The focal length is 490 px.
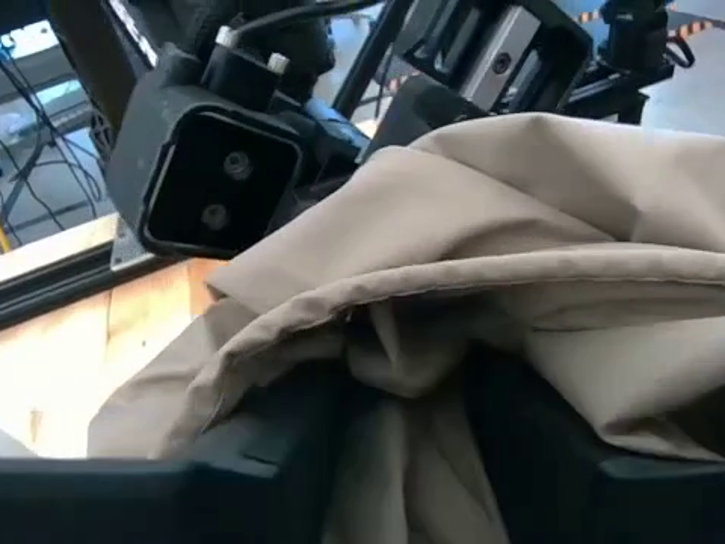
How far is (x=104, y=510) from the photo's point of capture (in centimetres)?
3.4

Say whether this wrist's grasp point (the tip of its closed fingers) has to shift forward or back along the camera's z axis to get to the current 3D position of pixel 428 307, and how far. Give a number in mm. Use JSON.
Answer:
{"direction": "back", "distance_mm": 28}

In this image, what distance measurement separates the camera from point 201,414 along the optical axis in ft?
0.22

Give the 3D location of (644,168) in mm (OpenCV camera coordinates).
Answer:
(41, -15, 71)

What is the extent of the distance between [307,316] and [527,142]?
4.3cm

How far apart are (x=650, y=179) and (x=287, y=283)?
56mm

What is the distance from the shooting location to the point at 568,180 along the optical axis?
0.07 m

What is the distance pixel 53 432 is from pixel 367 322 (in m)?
0.44

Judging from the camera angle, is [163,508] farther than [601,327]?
No

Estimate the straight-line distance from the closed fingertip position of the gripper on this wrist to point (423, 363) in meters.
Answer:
0.03

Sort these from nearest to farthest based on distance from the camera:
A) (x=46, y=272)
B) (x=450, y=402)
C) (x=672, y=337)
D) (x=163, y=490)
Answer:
(x=163, y=490) → (x=672, y=337) → (x=450, y=402) → (x=46, y=272)

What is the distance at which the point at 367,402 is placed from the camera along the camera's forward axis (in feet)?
0.29

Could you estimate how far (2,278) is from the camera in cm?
58.5

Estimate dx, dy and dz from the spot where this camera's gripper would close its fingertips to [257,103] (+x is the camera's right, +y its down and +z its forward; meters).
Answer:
(-0.046, -0.075, 0.051)

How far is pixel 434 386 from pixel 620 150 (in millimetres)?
48

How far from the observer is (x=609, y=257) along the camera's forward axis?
0.211ft

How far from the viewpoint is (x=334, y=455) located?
0.08m

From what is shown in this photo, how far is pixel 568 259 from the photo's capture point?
65mm

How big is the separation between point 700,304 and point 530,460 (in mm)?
33

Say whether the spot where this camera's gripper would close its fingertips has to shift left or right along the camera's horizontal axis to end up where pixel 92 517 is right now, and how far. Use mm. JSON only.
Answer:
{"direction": "left", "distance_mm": 31}

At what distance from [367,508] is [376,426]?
1.4cm

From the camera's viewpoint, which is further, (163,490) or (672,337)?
(672,337)

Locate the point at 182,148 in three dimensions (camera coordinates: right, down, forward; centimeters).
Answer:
(-5.2, -3.6, 14.2)

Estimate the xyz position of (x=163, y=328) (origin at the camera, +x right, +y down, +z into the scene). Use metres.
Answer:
(-0.191, 0.055, 0.471)

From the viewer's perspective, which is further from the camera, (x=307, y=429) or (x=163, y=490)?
(x=307, y=429)

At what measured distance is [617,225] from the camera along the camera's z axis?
0.232ft

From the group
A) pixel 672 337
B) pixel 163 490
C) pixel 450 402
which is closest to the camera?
pixel 163 490
